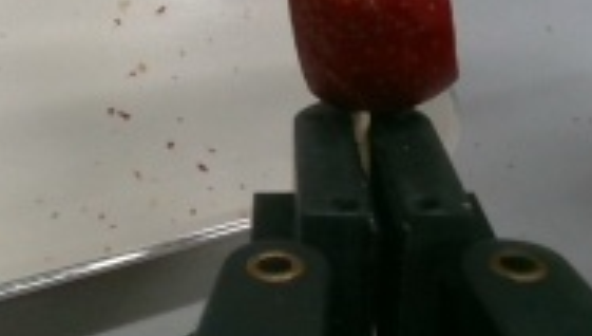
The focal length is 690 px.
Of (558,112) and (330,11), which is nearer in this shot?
(330,11)

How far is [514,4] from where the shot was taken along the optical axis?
0.827 feet

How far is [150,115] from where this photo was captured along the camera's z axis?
16.3 cm

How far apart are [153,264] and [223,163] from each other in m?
0.030

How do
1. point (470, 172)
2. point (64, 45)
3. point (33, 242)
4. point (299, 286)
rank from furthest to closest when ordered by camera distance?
point (470, 172) → point (64, 45) → point (33, 242) → point (299, 286)

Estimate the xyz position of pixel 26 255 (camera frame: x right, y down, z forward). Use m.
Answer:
(-0.052, 0.017, 0.134)

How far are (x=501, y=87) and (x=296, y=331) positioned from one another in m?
0.175

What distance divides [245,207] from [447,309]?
3.42 inches

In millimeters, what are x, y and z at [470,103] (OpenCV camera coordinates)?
(53, -20, 210)

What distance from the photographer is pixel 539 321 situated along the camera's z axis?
6.3 cm

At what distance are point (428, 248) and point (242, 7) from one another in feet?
0.448

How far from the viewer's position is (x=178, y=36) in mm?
182

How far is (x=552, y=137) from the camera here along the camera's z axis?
21.2 centimetres

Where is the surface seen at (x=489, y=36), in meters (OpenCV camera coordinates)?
(0.066, -0.045, 0.234)

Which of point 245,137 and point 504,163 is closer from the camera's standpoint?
point 245,137

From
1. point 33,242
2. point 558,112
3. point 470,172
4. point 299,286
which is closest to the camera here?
point 299,286

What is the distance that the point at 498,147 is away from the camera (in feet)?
0.662

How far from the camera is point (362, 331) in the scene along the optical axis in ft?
0.261

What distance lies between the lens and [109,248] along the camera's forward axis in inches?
5.54

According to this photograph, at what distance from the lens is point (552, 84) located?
23.0cm

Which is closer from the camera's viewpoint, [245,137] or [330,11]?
[330,11]

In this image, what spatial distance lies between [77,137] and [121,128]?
1.0 cm

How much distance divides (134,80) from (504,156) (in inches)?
4.21
